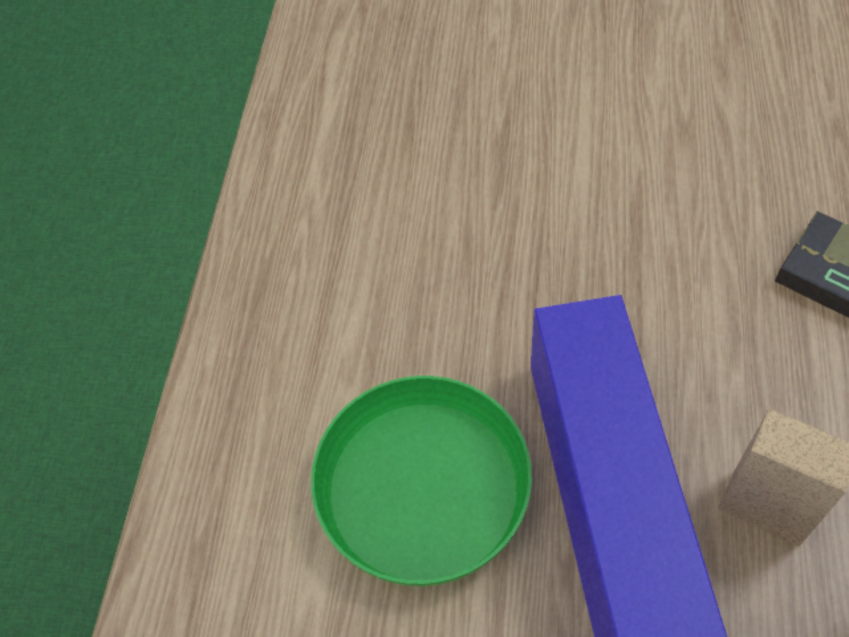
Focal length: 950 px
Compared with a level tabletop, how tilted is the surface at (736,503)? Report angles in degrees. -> 90
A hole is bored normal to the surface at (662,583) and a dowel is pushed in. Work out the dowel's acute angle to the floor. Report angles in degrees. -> 90
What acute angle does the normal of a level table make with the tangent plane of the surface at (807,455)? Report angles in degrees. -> 90
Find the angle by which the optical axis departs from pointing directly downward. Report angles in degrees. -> 32
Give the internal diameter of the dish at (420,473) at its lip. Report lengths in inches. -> 4
